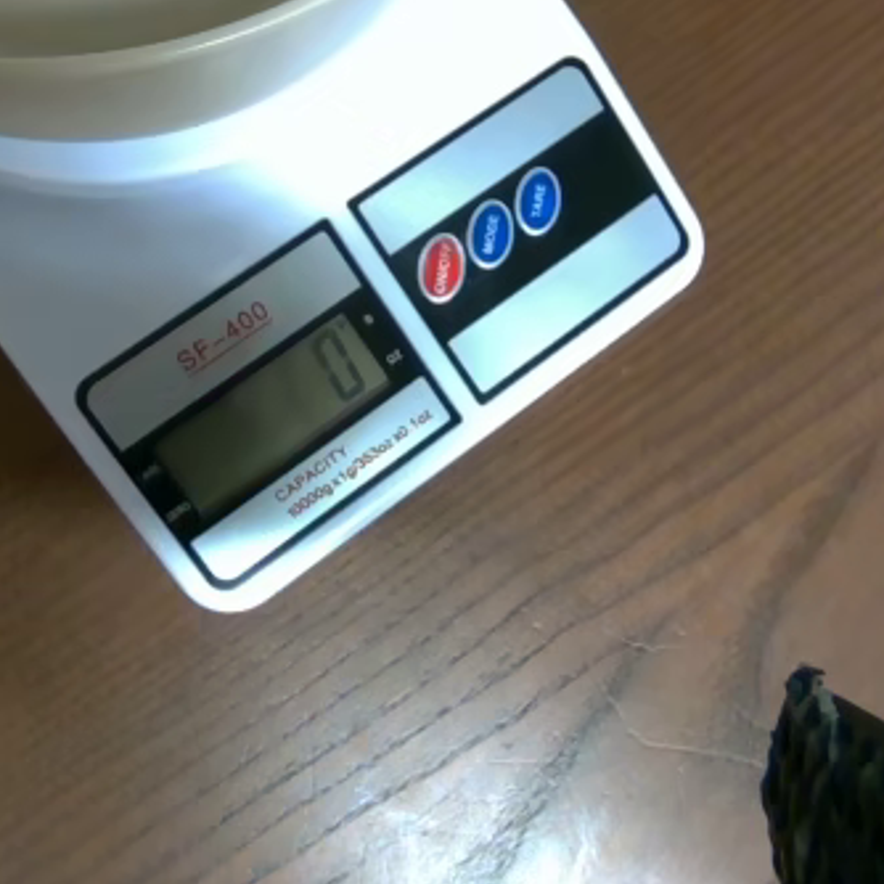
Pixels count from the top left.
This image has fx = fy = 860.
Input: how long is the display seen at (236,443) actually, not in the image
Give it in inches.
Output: ~2.0 inches
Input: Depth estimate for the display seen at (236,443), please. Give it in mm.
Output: ~189 millimeters
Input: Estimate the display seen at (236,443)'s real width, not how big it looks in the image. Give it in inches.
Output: ~0.8 inches
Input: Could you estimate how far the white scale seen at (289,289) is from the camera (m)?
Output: ~0.190 meters
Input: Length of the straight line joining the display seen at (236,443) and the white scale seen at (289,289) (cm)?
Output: ~3.6 centimeters
